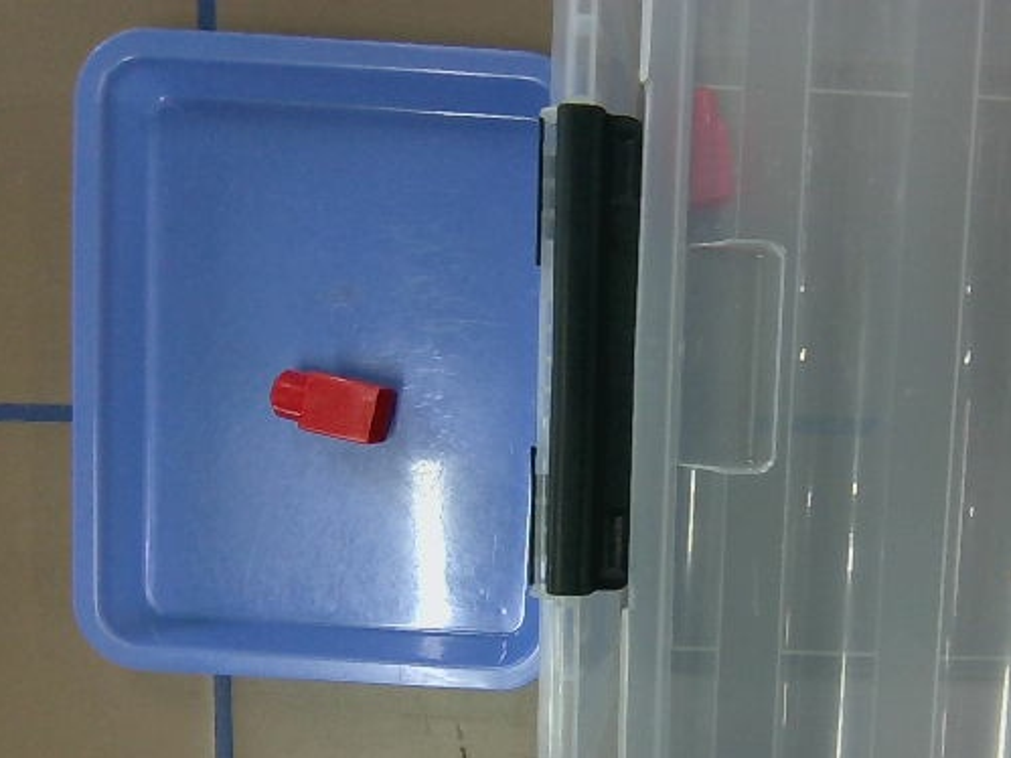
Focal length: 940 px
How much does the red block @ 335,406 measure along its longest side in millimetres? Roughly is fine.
61

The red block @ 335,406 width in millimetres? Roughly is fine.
31

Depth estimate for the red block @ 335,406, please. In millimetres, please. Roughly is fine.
490

